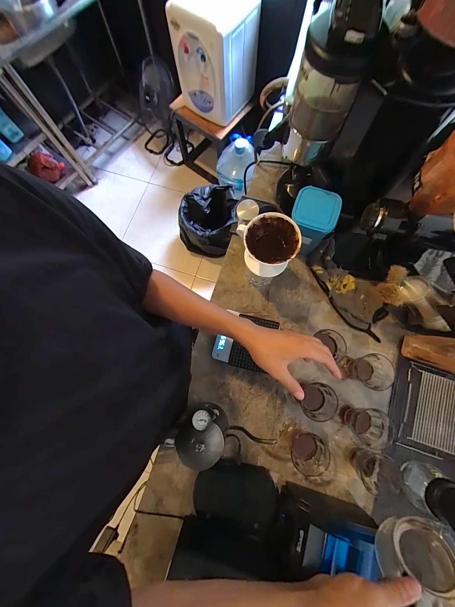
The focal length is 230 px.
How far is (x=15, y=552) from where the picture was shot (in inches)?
6.35

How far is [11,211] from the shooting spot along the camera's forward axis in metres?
0.18

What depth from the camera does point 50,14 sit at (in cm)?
104.2

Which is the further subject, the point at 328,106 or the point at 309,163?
the point at 309,163

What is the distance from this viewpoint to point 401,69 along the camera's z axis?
1.195 ft

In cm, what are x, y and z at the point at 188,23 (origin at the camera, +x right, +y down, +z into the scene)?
(-14.9, -106.1, 89.1)

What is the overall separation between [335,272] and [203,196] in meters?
1.02

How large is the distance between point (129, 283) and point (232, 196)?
1.18m

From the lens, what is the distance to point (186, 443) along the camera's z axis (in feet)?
1.46

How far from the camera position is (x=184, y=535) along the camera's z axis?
0.50m

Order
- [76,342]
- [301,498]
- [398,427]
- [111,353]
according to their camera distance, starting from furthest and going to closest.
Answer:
[398,427] → [301,498] → [111,353] → [76,342]

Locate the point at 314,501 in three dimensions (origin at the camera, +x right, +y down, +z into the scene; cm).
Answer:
(18.2, 41.3, 48.9)

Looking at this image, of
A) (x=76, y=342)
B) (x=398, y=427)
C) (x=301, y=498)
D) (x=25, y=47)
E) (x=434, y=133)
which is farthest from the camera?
(x=25, y=47)

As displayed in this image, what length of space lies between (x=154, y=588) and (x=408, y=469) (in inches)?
22.00

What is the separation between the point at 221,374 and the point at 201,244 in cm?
101.7

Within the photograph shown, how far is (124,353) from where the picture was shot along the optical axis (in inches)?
9.76

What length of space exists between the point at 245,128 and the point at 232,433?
162.7cm

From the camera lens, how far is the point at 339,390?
1.923ft

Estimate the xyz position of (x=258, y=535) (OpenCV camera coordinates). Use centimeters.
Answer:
(6.5, 49.1, 49.7)

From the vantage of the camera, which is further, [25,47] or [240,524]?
[25,47]

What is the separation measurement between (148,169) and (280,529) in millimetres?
2053

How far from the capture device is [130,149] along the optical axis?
1744 millimetres

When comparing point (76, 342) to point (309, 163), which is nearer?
point (76, 342)
